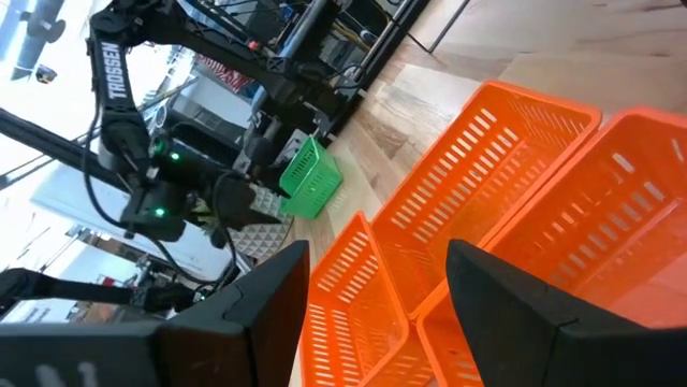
Q1. Relative to the gripper, how far over to the left or right is the red basket located at (519, 130)? A rough figure will do. Reply in plain English.
A1. Probably 5 inches to the right.

